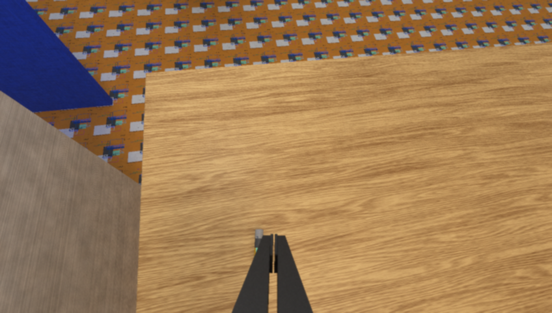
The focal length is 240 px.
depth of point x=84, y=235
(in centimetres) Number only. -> 74.1
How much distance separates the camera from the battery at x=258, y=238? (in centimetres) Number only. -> 40.9
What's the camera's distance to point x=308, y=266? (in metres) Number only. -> 0.411
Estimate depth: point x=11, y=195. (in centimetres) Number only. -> 52.8
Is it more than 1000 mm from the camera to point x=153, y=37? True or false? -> True
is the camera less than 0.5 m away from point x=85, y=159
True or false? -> False
